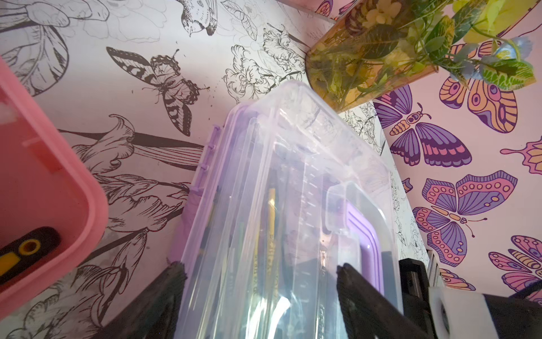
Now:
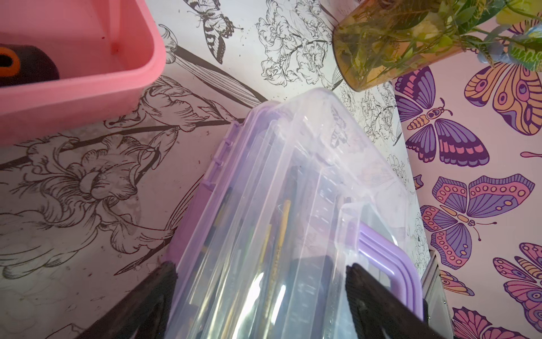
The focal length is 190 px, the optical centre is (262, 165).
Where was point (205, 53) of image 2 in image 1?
[168, 130]
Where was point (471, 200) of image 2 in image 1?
[460, 199]
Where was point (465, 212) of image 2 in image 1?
[456, 210]
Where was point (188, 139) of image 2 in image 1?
[160, 238]
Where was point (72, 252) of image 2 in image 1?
out of view
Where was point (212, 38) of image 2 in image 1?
[176, 110]
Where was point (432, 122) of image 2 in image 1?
[413, 126]
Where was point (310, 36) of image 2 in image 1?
[282, 71]
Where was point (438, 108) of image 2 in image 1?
[417, 113]
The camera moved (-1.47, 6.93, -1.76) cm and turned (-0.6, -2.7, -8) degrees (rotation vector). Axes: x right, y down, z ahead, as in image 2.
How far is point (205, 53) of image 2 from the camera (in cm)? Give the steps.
In image 1: (168, 130)
Lens distortion: small, but non-square pixels can throw off triangulation
Depth ≈ 20.8 cm
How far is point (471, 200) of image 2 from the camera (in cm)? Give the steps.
In image 1: (460, 199)
Lens distortion: small
Corrected for the turn = (460, 199) rotated by (0.6, 2.7, 8) degrees = (472, 228)
Parallax in y = 228 - 200 = 28 px
Pixels from centre = 228 - 165 = 63 px
Depth = (focal length * move down - pixels from centre * move ahead) / parallax = (190 * 6.93 - 63 * (-1.76)) / 28 = (1316.7 - (-110.88)) / 28 = 1427.58 / 28 = 51.0 cm
